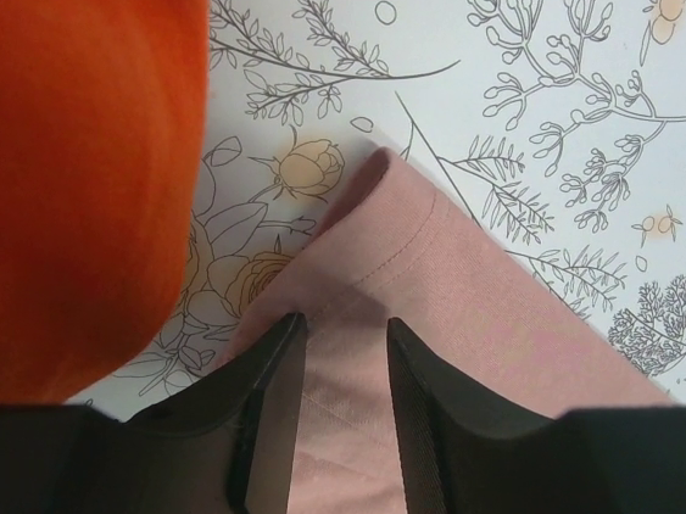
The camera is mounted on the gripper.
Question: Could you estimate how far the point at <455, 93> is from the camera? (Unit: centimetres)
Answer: The depth is 14.6 centimetres.

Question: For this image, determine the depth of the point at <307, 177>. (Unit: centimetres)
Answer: It's roughly 14.0 centimetres from the lens.

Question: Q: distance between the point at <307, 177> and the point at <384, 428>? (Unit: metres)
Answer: Close to 0.094 metres.

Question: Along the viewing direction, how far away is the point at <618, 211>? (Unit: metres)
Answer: 0.179 metres, roughly.

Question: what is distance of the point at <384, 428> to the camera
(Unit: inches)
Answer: Close to 6.7 inches.

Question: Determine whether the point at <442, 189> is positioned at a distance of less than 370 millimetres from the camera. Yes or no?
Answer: Yes.

